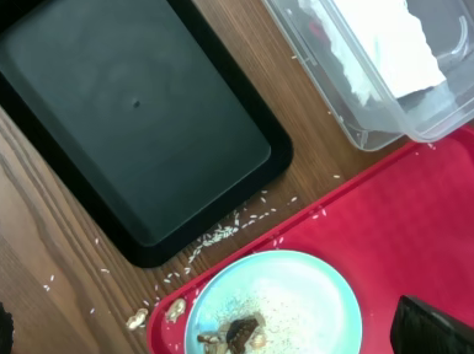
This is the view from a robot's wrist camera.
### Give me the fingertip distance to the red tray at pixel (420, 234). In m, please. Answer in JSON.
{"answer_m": 0.416}

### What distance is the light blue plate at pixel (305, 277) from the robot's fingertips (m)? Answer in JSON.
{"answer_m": 0.353}

